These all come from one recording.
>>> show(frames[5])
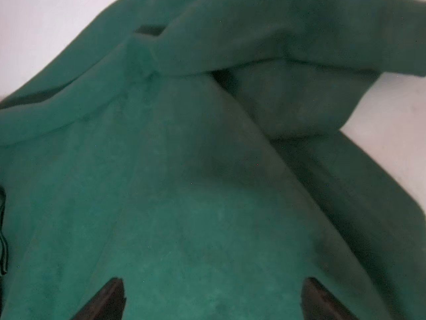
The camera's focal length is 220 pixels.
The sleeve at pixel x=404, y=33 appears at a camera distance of 10.3 cm.
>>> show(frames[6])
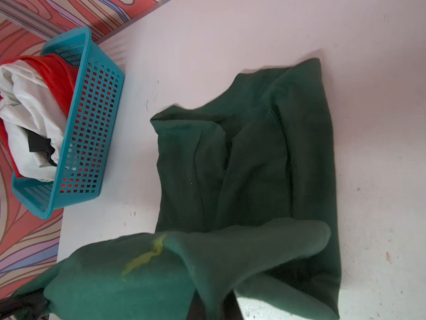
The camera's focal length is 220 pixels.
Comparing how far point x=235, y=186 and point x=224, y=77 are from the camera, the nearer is point x=235, y=186.
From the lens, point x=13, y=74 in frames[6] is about 41.7 cm away.
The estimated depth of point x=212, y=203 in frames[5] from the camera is 13.4 cm.
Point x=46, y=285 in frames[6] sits 21.0 cm from the camera.
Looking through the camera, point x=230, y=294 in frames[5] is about 13.8 cm away.
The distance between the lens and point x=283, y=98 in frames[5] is 12.3 cm.
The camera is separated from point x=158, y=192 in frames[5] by 14.4 cm.
